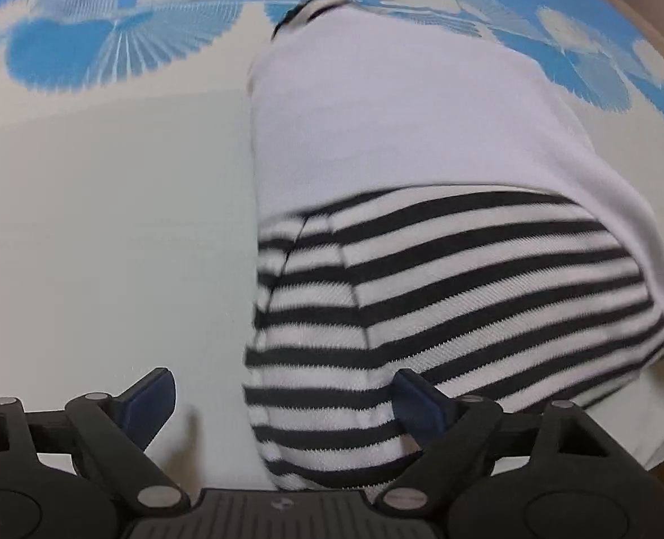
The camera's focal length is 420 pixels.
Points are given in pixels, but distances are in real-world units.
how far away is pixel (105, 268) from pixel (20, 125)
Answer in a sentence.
Pixel (105, 268) lies at a distance from pixel (20, 125) of about 7.1 in.
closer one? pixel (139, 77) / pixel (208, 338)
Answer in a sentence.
The nearer to the camera, of pixel (139, 77) and pixel (208, 338), is pixel (208, 338).
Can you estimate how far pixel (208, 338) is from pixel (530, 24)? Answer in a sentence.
In the real scene, pixel (530, 24) and pixel (208, 338) are separated by 25.7 in, point to point.
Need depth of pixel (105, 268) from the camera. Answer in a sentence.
From the look of it, pixel (105, 268) is 8.5 in from the camera.
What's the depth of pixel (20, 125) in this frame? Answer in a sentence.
Pixel (20, 125) sits 10.2 in from the camera.
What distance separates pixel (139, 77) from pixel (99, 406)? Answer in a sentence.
The segment joining pixel (139, 77) and pixel (99, 406) has a length of 12.4 in.
